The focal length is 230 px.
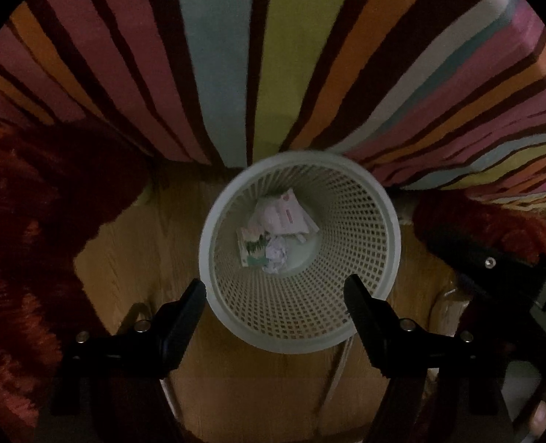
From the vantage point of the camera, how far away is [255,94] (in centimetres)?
12.7

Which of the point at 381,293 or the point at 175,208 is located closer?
the point at 381,293

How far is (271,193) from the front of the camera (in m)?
0.392

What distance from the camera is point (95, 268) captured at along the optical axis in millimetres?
422

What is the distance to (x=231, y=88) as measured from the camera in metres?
0.121

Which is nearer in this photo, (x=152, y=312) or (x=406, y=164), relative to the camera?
(x=406, y=164)

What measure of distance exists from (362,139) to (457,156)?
112 millimetres

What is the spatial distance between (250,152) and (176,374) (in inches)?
23.26

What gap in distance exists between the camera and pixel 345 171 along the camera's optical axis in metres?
0.255

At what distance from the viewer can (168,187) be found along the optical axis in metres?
0.436

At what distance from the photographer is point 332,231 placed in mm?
415

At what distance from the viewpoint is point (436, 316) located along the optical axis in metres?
0.544

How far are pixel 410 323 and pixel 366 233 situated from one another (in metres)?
0.262

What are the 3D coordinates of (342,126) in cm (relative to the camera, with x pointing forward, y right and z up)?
(16.1, 5.4, 7.5)

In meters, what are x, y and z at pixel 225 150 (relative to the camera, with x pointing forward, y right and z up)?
(0.225, -0.049, 0.074)

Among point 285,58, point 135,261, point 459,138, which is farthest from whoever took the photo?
point 135,261

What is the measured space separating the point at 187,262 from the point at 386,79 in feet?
1.530
